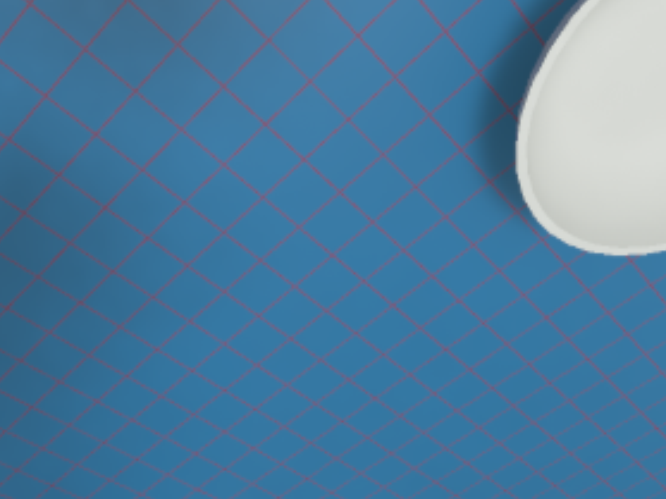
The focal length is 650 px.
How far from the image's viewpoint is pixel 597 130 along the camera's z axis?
0.785 feet

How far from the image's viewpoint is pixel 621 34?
0.220 metres

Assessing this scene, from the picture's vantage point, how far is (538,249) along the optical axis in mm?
271

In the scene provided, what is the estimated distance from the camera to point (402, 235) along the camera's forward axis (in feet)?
0.819

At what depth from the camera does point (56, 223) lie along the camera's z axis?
208 mm

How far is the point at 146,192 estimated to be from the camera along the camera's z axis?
8.29 inches

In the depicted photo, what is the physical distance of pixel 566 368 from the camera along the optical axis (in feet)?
1.046
